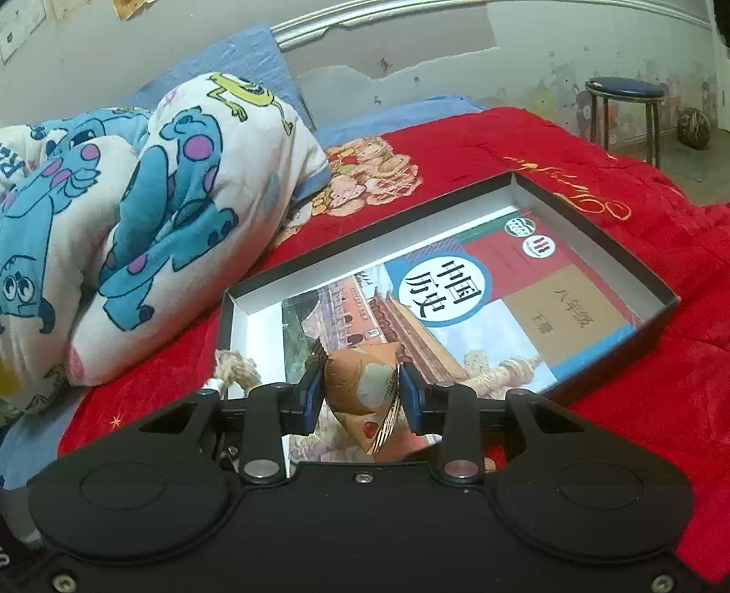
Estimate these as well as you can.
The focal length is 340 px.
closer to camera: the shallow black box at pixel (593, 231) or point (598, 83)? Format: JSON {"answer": "shallow black box at pixel (593, 231)"}
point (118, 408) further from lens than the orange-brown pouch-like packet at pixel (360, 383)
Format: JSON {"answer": true}
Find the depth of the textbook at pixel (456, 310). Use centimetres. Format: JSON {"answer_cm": 25.5}
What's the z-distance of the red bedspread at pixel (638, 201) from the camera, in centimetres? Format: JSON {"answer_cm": 27.6}
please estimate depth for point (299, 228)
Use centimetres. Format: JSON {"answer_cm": 44.9}
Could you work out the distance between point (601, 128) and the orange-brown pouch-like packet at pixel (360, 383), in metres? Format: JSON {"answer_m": 1.479}
